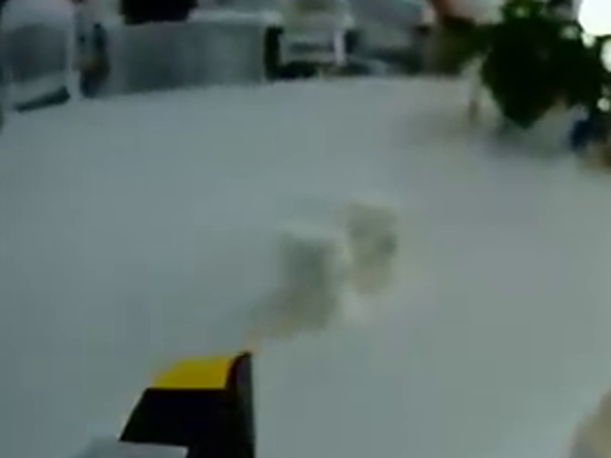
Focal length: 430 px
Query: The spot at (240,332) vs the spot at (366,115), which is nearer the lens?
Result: the spot at (240,332)
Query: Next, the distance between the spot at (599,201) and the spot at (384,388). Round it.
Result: 0.50 m
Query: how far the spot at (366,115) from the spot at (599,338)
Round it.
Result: 0.68 m
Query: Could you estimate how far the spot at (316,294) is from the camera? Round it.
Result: 0.35 m
